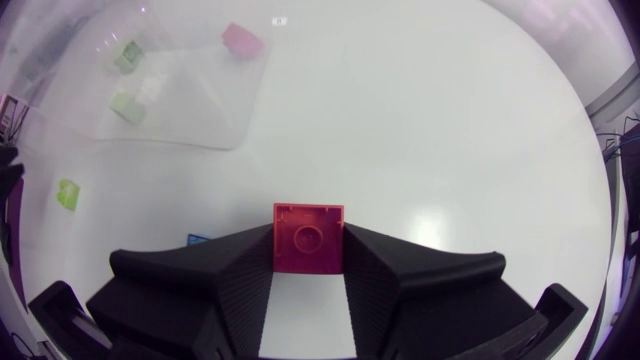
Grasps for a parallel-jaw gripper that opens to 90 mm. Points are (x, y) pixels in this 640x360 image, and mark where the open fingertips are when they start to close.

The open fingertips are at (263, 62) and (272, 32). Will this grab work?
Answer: No

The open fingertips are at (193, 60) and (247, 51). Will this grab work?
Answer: No

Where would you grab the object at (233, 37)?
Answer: [[234, 71], [247, 28]]

